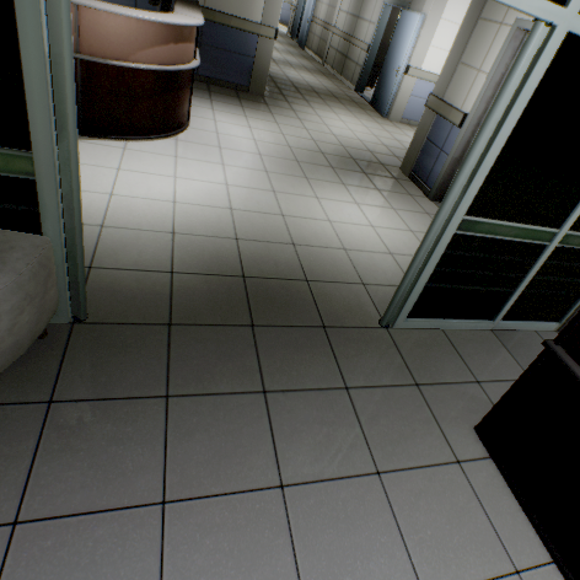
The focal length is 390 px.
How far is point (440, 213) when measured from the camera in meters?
2.28

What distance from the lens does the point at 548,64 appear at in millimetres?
1791

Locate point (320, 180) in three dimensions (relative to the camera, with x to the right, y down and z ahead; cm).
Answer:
(38, -136, 476)

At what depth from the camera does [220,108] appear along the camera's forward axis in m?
5.96

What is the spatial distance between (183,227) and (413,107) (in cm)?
731

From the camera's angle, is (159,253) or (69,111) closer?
(69,111)

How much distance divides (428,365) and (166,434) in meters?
1.71

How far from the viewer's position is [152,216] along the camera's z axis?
3241 millimetres

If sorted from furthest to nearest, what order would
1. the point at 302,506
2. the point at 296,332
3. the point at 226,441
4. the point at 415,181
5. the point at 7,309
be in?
the point at 415,181 → the point at 296,332 → the point at 226,441 → the point at 302,506 → the point at 7,309

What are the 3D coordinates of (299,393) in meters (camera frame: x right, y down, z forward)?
(0.06, 0.58, 2.25)

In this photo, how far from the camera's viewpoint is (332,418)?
2.18 metres

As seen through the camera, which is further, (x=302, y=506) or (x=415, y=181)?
(x=415, y=181)

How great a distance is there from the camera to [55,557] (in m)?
1.48

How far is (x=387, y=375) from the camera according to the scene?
252 cm

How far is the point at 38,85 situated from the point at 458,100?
15.6 feet

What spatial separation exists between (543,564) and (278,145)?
4.97 metres

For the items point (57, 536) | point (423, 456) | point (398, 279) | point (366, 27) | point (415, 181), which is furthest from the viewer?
point (366, 27)

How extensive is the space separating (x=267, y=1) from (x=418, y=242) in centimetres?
508

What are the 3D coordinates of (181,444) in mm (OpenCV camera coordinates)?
(-492, 700, 1882)

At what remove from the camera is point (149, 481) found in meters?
1.73

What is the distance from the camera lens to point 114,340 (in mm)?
2230

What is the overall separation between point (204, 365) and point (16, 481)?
0.90 m

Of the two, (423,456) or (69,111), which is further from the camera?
(423,456)
